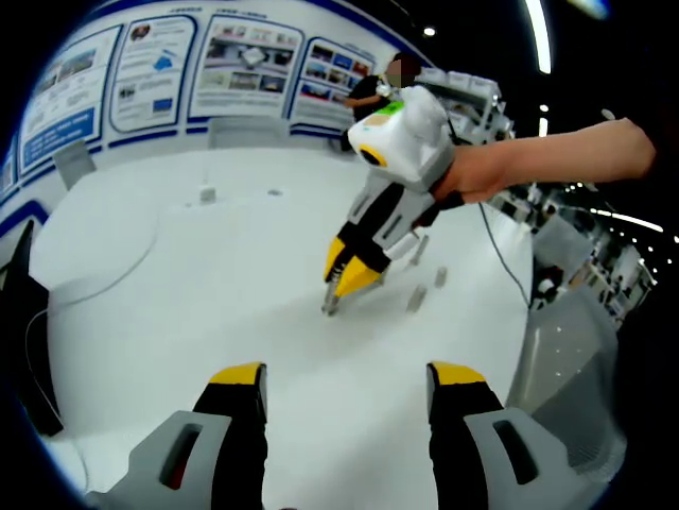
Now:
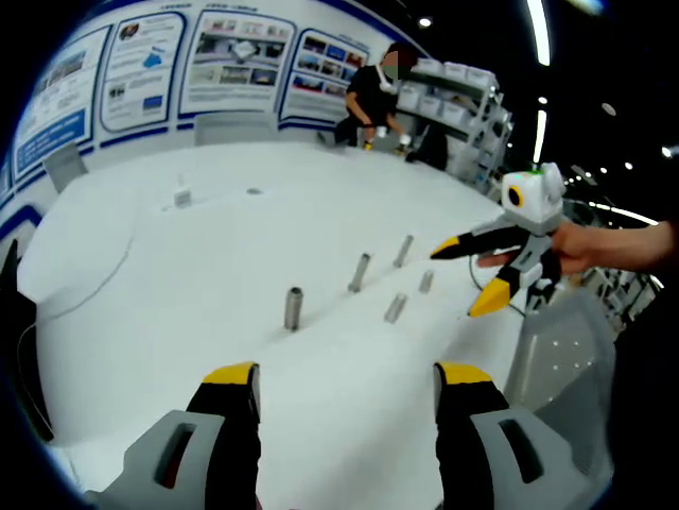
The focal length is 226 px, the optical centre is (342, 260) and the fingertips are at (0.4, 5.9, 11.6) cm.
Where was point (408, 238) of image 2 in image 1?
[424, 238]
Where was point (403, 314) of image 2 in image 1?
[422, 306]
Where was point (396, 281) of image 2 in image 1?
[412, 277]
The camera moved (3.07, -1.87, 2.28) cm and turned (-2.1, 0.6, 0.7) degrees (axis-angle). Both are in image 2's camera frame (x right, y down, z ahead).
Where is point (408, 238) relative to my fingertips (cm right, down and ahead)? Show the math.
Match in image 1: (424, 238)
Lens distortion: too large to triangulate
Depth by eye: about 34.7 cm
Right of the camera: about 10.5 cm
Down from the camera: about -3.4 cm
Offset = (right, down, depth) - fingertips = (10.5, -3.4, 34.7) - (0.4, 5.9, 11.6) = (10.1, -9.3, 23.1) cm
Is that point where the fingertips would close? no
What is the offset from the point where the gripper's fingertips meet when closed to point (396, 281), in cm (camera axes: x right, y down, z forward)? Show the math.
Match in image 1: (412, 277)
Lens distortion: too large to triangulate
Depth by eye: about 34.6 cm
Right of the camera: about 8.4 cm
Down from the camera: about 3.3 cm
Offset = (right, down, depth) - fingertips = (8.4, 3.3, 34.6) - (0.4, 5.9, 11.6) = (8.0, -2.6, 23.0) cm
Is that point where the fingertips would close? no
